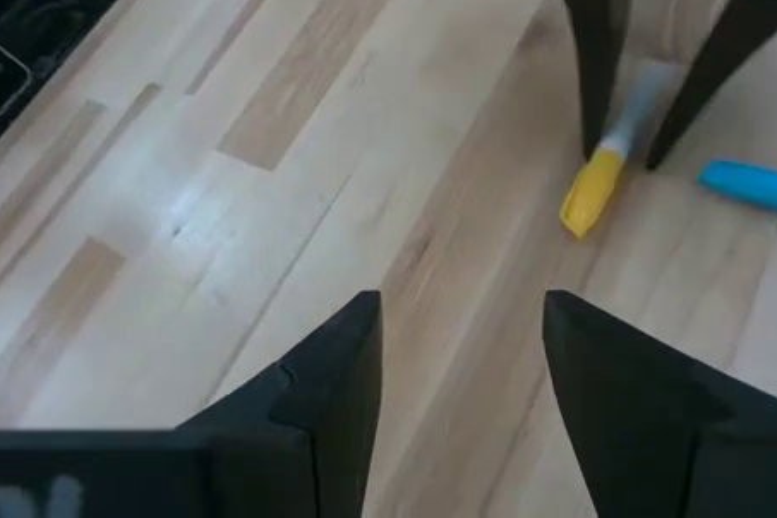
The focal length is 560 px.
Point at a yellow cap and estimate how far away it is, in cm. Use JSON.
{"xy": [592, 189], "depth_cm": 21.8}
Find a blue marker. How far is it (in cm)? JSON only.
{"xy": [760, 186], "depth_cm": 19.7}
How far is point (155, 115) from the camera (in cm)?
33.8
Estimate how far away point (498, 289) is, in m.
0.22
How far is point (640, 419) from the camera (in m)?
0.07
